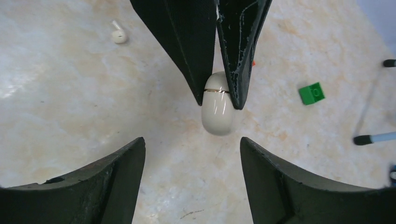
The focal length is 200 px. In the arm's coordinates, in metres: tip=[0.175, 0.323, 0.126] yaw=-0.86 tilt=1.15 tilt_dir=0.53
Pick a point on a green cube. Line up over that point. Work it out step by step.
Green cube: at (311, 93)
Where the gripper would land: (159, 150)
Offset right in the picture ≈ 0.250 m
Offset up in the picture ≈ 0.102 m
Picture right, in the arm's axes = (cos(yaw), sin(yaw)) = (cos(-0.86), sin(-0.86)) = (0.652, -0.758)
Picture up, in the arm's axes = (-sin(yaw), cos(yaw)) = (0.758, 0.652)
Move = offset right × picture right + offset up × picture up = 0.250 × (0.652, -0.758) + 0.102 × (0.758, 0.652) = (0.240, -0.123) m
New position = tip + move = (0.175, 0.323) + (0.240, -0.123) = (0.415, 0.200) m
Distance to move = √(0.240² + (-0.123)²) = 0.270 m
Already lined up (within 0.02 m)? 0.270 ≥ 0.02, so no
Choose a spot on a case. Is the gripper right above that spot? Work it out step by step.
Case: at (216, 112)
Where the gripper would land: (159, 150)
Offset right in the picture ≈ 0.005 m
Offset up in the picture ≈ 0.015 m
Picture right, in the arm's axes = (cos(yaw), sin(yaw)) = (cos(-0.86), sin(-0.86)) = (0.652, -0.758)
Picture up, in the arm's axes = (-sin(yaw), cos(yaw)) = (0.758, 0.652)
Move = offset right × picture right + offset up × picture up = 0.005 × (0.652, -0.758) + 0.015 × (0.758, 0.652) = (0.015, 0.006) m
New position = tip + move = (0.175, 0.323) + (0.015, 0.006) = (0.190, 0.329) m
Distance to move = √(0.015² + 0.006²) = 0.016 m
Lined up (within 0.02 m)? 0.016 < 0.02, so yes
